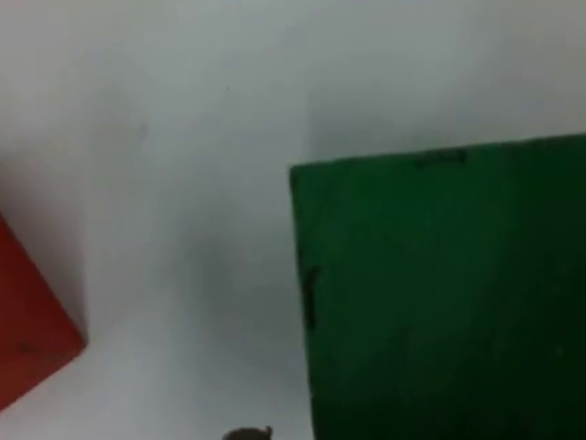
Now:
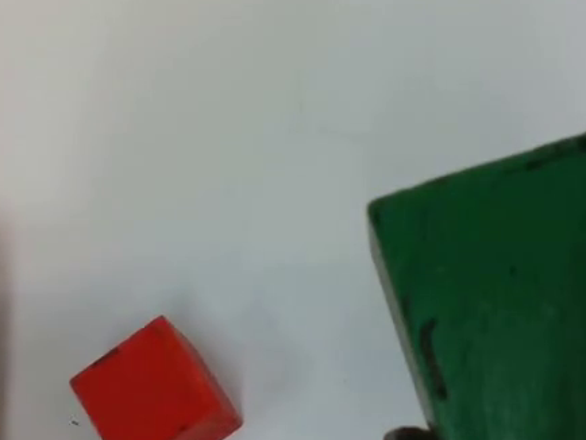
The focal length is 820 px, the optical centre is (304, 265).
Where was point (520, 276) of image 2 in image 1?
moved
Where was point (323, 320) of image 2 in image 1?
[251, 127]
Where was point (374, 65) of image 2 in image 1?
out of view
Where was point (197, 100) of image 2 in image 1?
out of view
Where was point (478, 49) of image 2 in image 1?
out of view
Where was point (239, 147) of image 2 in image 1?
out of view
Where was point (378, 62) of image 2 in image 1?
out of view
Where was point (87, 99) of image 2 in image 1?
out of view
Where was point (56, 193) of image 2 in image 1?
out of view
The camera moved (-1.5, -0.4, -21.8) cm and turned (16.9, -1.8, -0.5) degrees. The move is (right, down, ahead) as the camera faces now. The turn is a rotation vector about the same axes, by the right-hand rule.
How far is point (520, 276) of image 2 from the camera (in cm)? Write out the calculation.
Match in image 1: it moved, so can't triangulate
Depth ≈ 9.7 cm
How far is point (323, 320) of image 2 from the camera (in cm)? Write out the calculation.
Match in image 1: (251, 127)
Lens distortion: small
Without the rotation = (251, 127) rotated by (-16.9, 1.8, 0.5) degrees = (277, 370)
Disparity in y = 370 - 320 = 50 px
Pixels from centre = 370 - 265 = 105 px
Depth = (focal length * move down - pixels from centre * move ahead) / disparity = (820 * (-0.4) - 105 * (-21.8)) / 50 = (-328 - (-2289)) / 50 = 1961 / 50 = 39.2 cm
